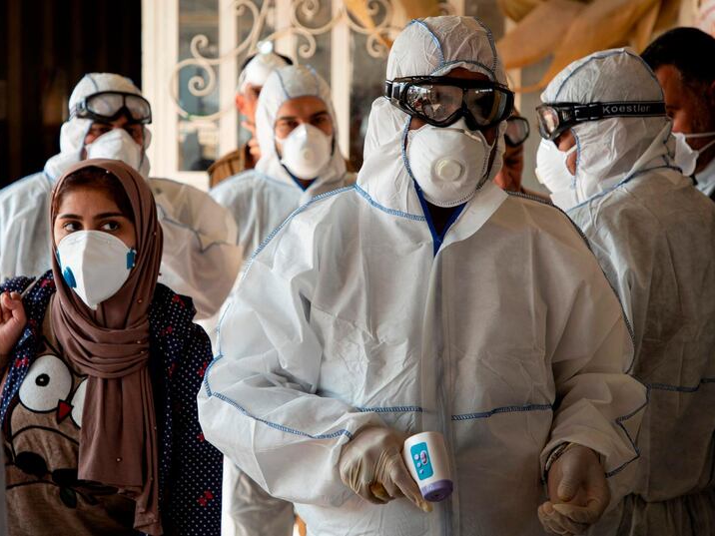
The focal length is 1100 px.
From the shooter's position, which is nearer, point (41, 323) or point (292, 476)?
point (292, 476)

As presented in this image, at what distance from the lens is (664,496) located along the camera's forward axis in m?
2.45

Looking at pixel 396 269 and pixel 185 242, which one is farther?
pixel 185 242

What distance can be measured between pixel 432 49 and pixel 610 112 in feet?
2.54

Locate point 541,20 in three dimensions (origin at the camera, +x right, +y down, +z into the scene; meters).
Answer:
(1.09, -1.47, 6.52)

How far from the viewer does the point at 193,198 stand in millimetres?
3889

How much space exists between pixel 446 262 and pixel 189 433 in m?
0.79

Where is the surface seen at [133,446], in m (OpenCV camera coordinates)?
(-0.47, 0.38, 2.31)

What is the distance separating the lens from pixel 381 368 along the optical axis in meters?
1.87

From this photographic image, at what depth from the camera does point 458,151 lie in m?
1.86

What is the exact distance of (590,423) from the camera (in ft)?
6.08

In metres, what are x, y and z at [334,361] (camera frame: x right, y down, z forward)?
(-0.04, 0.16, 1.89)

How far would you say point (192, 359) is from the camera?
238 cm

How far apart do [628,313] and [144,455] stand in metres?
1.07

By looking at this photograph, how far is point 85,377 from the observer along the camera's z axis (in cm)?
232

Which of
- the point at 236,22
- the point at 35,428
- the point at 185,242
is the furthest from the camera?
the point at 236,22

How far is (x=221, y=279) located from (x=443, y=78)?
1.99 meters

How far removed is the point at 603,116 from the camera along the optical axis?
8.34 ft

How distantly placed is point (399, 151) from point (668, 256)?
2.71ft

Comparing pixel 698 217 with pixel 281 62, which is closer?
pixel 698 217

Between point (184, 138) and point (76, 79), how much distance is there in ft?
8.66

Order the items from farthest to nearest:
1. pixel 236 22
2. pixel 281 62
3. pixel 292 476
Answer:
pixel 236 22, pixel 281 62, pixel 292 476

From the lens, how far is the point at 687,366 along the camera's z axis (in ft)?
8.01
